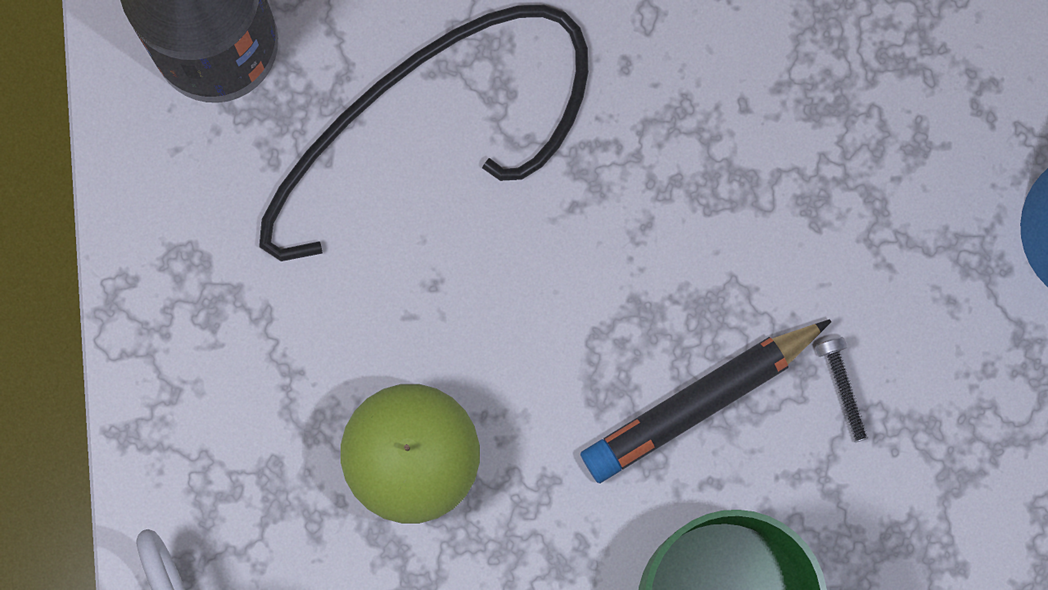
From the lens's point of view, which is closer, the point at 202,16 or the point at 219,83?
the point at 202,16

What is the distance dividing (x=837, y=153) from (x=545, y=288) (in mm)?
165

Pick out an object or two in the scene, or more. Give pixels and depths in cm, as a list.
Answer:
- bolt [842,383]: 130.5 cm

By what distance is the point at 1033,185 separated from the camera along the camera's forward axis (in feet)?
4.34

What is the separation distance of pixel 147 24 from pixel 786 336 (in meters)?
0.35

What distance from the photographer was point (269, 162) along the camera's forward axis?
133.1 centimetres

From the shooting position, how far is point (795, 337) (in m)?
1.30

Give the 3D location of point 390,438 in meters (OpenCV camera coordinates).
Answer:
(-0.064, 0.069, 1.249)

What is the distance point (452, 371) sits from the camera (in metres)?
1.32

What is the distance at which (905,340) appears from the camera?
4.326ft

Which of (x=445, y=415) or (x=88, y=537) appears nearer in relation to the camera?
(x=445, y=415)

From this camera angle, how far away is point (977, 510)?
1307mm

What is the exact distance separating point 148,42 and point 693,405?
0.32 m

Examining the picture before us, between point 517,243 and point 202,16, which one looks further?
point 517,243

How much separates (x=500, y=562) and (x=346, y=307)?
0.493 feet

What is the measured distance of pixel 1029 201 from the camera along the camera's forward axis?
1310mm

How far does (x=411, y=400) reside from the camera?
1.26m

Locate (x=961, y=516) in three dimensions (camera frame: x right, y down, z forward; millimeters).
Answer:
(219, 111, 1306)
